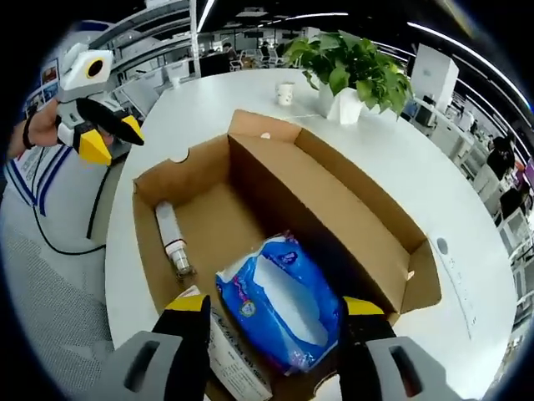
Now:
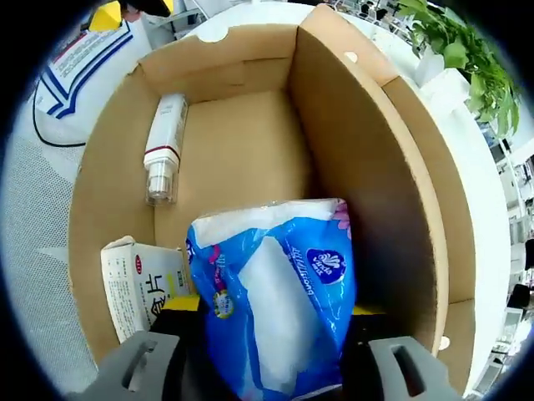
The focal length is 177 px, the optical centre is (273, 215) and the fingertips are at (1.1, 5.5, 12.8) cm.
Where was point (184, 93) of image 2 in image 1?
[169, 200]
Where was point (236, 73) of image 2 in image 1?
[199, 177]
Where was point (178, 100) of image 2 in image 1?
[170, 206]
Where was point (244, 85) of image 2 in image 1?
[205, 183]
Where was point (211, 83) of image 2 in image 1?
[185, 189]
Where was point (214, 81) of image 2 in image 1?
[186, 186]
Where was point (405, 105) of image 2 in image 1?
[315, 149]
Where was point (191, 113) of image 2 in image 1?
[178, 212]
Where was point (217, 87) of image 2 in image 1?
[189, 190]
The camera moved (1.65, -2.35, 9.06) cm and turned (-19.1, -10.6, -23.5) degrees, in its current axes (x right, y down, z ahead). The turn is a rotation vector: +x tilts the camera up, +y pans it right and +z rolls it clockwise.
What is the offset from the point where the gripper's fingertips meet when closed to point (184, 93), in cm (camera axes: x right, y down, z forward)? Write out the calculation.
Same point in image 1: (169, 200)
Lens distortion: too large to triangulate
Depth by eye ≈ 13.8 cm
Right of the camera ≈ -9.5 cm
Down from the camera ≈ -13.0 cm
From the fingertips = (right, down, depth) - fingertips = (-9.5, -13.0, 13.8) - (1.1, 5.5, 12.8) = (-10.6, -18.5, 1.0) cm
Is that point where the fingertips would close? no
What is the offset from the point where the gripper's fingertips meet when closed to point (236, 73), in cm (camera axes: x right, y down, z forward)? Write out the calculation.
Same point in image 1: (199, 177)
Lens distortion: too large to triangulate
Depth by eye ≈ 13.4 cm
Right of the camera ≈ -3.8 cm
Down from the camera ≈ -14.4 cm
From the fingertips = (right, down, depth) - fingertips = (-3.8, -14.4, 13.4) - (1.1, 5.5, 12.8) = (-4.9, -19.9, 0.6) cm
Is that point where the fingertips would close? no
